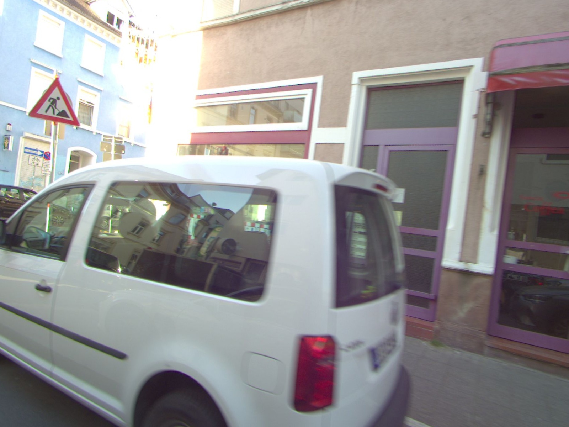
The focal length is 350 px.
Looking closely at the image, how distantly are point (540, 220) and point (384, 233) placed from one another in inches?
330

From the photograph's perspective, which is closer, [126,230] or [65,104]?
[126,230]

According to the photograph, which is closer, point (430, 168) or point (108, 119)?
point (430, 168)

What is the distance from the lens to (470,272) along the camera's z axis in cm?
458

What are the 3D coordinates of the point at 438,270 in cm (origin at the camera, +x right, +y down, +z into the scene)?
(218, 78, 500)

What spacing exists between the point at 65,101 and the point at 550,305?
30.4 ft

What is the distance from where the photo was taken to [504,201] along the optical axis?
15.5 feet

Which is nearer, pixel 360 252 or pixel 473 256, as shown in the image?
pixel 360 252

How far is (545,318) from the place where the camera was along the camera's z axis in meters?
6.19

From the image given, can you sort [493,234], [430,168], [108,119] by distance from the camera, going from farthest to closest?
[108,119] > [430,168] > [493,234]

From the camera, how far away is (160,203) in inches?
83.9

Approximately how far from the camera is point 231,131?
22.7ft

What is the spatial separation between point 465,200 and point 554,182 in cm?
492

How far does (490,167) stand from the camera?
15.2 feet

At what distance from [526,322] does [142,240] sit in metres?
6.67

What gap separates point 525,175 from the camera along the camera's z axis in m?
8.20

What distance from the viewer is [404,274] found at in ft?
7.26

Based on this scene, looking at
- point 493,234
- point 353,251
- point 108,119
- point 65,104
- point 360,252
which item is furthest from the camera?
point 108,119

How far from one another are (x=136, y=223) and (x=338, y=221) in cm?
147

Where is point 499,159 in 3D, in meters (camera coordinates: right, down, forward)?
(2.78, -0.66, 4.61)

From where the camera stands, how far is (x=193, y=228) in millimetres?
1859

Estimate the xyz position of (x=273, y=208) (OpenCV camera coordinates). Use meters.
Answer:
(-0.05, -0.02, 1.47)

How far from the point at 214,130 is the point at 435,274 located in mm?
4820
